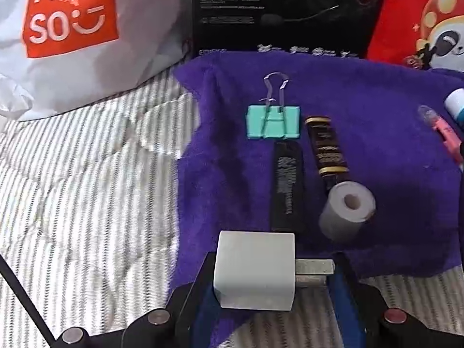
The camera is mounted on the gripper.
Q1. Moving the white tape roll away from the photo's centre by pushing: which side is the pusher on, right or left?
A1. left

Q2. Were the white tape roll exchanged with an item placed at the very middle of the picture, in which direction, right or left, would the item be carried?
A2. right

